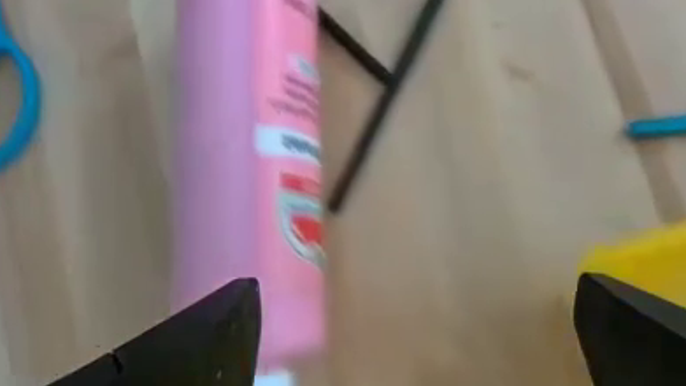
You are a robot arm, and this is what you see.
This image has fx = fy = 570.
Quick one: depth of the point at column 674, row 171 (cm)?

Roughly 20.8cm

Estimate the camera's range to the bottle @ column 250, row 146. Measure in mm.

Roughly 179mm

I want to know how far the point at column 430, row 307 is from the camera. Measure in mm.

Roughly 207mm

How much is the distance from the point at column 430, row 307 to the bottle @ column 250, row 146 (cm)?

Roughly 8.7cm

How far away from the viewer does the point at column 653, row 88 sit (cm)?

Roughly 21.6cm

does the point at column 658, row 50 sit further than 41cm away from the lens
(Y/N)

N

